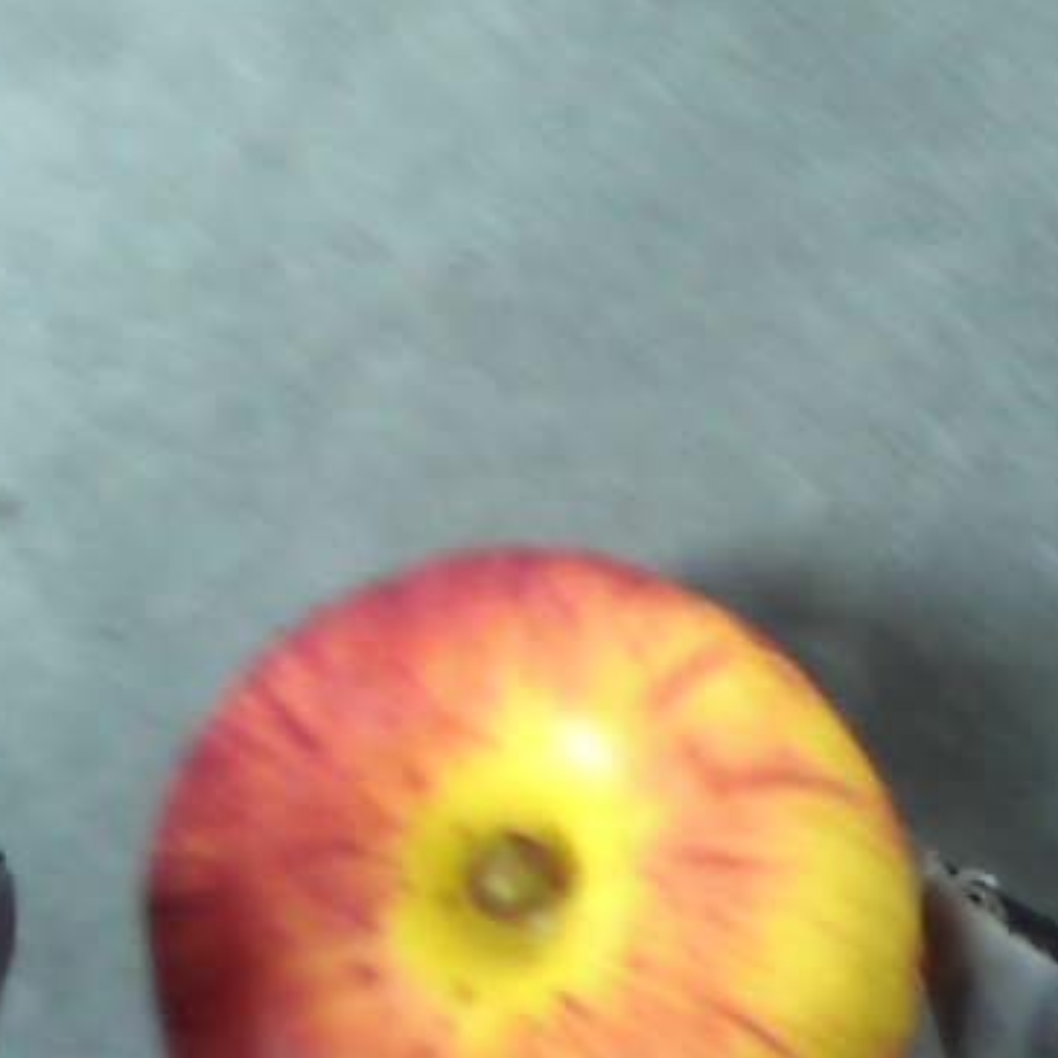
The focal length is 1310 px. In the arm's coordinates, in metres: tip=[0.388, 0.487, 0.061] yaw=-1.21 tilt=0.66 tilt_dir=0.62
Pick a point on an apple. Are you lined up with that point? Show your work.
Apple: pixel (534, 887)
Where the gripper would land if it went straight down: (494, 890)
Offset right in the image ≈ 0.009 m
Offset up in the image ≈ -0.002 m
Image right, in the arm's axes = (cos(yaw), sin(yaw)) = (cos(-1.21), sin(-1.21)) = (0.353, -0.936)
Image up, in the arm's axes = (-sin(yaw), cos(yaw)) = (0.936, 0.353)
Move = offset right × image right + offset up × image up = 0.009 × (0.353, -0.936) + (-0.002) × (0.936, 0.353) = (0.001, -0.009) m
Target = tip + move = (0.388, 0.487) + (0.001, -0.009) = (0.389, 0.478) m
Length of the move = √(0.001² + (-0.009)²) = 0.009 m
Lined up (within 0.02 m)? 0.009 < 0.02, so yes
